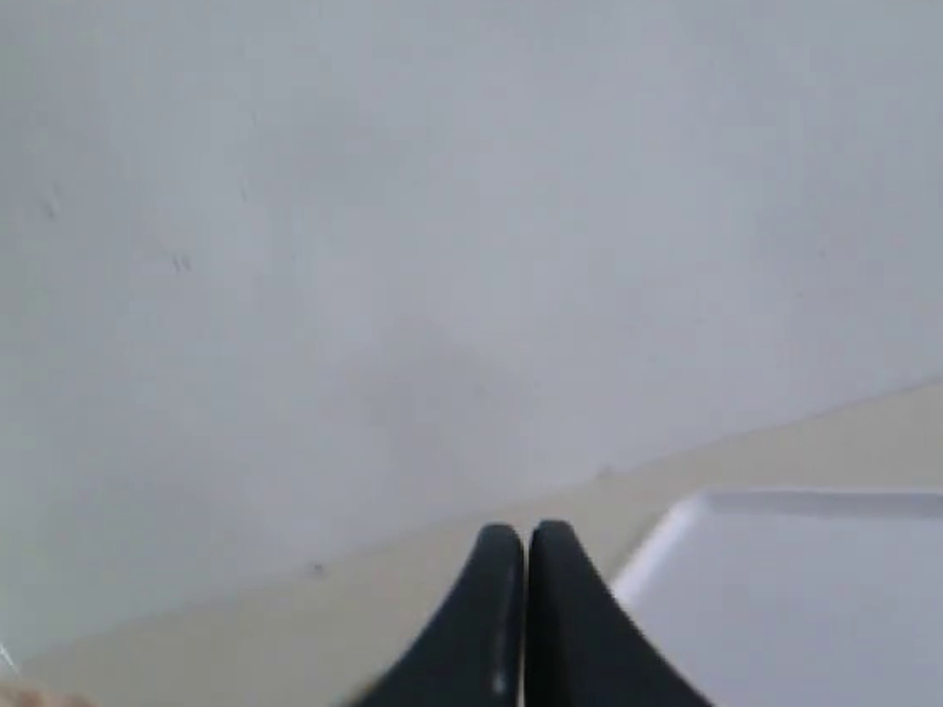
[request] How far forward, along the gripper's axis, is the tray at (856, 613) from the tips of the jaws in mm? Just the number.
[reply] 278
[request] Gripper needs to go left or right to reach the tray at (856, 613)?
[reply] right
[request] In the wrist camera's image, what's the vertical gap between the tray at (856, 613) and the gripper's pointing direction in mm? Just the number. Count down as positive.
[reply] 219
